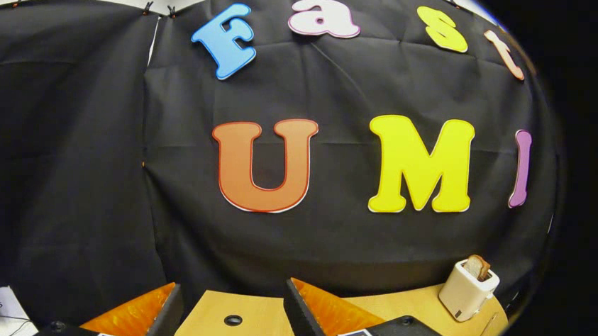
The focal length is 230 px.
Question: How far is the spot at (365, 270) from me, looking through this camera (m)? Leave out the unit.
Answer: 0.579

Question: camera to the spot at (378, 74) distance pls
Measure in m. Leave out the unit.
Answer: 0.539

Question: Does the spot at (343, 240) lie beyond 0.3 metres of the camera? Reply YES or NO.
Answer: YES

